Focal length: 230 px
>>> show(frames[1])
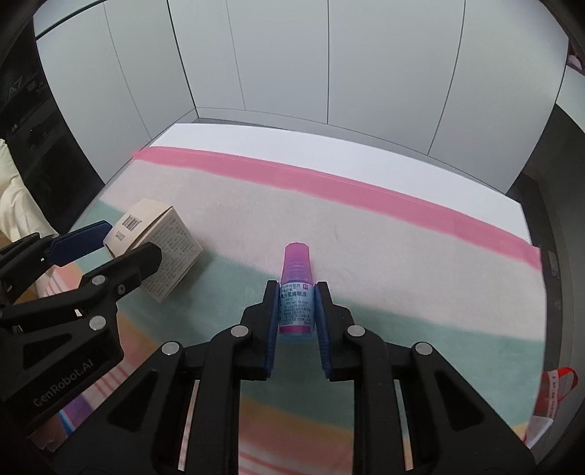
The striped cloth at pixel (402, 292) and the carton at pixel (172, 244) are 0.158 m apart.
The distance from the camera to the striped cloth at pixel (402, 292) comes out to 0.142 m.
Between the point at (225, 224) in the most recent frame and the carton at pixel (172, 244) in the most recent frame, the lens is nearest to the carton at pixel (172, 244) in the most recent frame.
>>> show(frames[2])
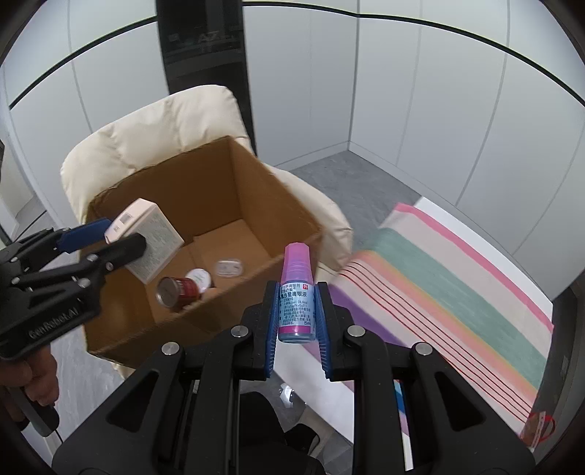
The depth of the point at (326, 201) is 0.414 m.
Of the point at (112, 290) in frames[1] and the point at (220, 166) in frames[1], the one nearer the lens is the point at (112, 290) in frames[1].
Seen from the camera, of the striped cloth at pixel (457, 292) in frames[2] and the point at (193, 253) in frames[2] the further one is the point at (193, 253) in frames[2].
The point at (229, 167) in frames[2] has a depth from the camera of 0.416 m.
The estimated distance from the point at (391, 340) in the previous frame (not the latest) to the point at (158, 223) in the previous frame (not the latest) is 0.161 m.
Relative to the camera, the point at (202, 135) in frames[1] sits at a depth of 0.273 m.
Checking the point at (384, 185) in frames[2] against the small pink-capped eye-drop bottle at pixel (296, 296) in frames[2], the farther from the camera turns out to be the point at (384, 185) in frames[2].
